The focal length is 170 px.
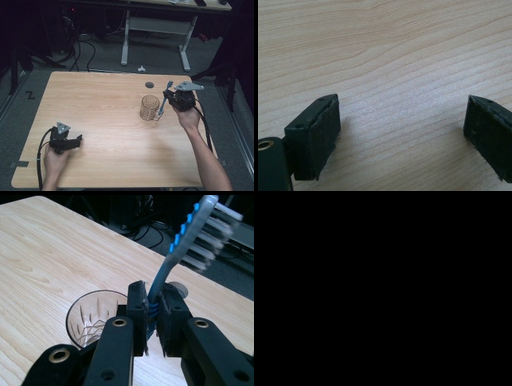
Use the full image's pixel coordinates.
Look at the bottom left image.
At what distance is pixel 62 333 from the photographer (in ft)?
0.896

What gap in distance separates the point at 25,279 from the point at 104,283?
14.9 centimetres

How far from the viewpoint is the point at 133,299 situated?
0.286 ft

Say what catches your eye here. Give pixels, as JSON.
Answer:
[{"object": "blue-grey toothbrush", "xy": [176, 246]}, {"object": "clear cut-glass tumbler", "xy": [87, 324]}]

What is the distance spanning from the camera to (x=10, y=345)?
0.254m

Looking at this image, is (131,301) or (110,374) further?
(131,301)

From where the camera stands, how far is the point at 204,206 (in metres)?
0.065

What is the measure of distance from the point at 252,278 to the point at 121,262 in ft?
5.006

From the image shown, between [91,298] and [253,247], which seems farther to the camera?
[253,247]

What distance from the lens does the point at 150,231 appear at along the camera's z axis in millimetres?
1792

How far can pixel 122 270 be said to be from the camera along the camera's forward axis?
1.258ft

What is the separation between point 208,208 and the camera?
0.214ft

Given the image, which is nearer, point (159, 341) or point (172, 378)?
point (172, 378)

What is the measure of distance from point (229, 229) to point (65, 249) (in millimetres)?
396

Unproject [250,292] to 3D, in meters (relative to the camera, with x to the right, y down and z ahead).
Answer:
(0.989, 0.016, 1.322)

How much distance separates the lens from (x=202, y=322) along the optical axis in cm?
7.1

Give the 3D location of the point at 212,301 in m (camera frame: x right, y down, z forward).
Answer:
(0.176, 0.022, 0.346)

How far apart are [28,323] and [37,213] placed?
1.234ft
